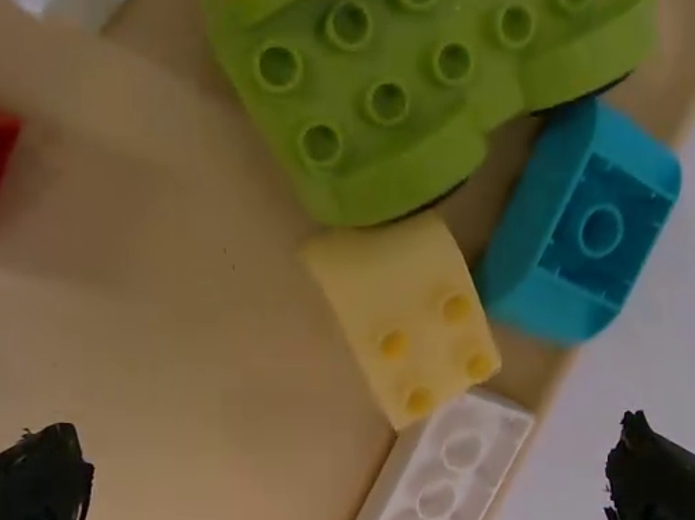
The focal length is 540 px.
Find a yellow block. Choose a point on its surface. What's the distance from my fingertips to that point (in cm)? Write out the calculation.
Where the fingertips would meet: at (344, 458), depth ~ 9.5 cm
Yellow block: at (402, 311), depth ~ 12.2 cm
Ahead = object depth - fingertip depth = 12.2 - 9.5 = 2.7 cm
Right of the fingertips ~ 1.3 cm
Down from the fingertips ~ -2.3 cm
Total distance = sqrt(ahead**2 + right**2 + down**2) = sqrt(2.7**2 + 1.3**2 + (-2.3)**2) = 3.8 cm
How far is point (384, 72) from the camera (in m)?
0.108
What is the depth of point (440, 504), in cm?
15.0
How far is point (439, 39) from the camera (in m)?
0.110
